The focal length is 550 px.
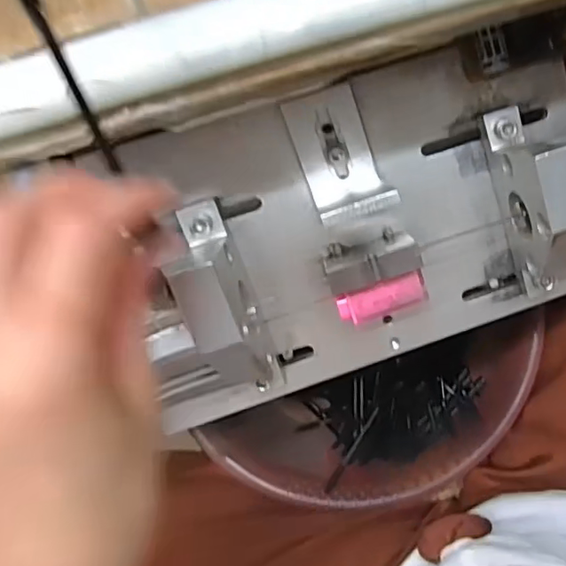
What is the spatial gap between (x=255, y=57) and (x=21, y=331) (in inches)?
4.57

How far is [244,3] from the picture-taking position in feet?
0.643

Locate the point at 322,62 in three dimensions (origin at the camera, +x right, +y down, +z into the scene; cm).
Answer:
(1.6, -8.6, 20.7)

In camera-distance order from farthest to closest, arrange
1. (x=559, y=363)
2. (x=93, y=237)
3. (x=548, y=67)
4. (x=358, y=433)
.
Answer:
(x=358, y=433)
(x=559, y=363)
(x=548, y=67)
(x=93, y=237)

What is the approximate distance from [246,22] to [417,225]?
0.153m

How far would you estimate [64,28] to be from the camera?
0.220 metres

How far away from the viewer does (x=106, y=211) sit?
171mm

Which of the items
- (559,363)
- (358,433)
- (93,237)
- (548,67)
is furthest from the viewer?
(358,433)

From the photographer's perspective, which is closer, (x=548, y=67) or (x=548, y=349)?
(x=548, y=67)

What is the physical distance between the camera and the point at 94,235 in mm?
166

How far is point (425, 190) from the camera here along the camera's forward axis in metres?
0.297

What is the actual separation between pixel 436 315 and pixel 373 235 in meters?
0.062

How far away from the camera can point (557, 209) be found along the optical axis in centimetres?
23.2

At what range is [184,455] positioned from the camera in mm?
518

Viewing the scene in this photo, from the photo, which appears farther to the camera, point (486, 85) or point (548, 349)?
point (548, 349)

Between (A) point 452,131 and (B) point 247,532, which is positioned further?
(B) point 247,532

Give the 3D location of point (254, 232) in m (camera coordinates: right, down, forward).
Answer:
(-0.013, -0.029, 0.310)

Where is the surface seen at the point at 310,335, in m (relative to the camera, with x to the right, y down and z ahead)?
(0.019, 0.029, 0.326)

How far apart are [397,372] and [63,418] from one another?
1.319 feet

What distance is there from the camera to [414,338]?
321mm

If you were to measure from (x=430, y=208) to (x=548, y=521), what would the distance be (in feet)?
0.846

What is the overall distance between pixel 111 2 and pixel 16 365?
0.466 feet

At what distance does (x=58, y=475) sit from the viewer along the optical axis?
0.556 feet
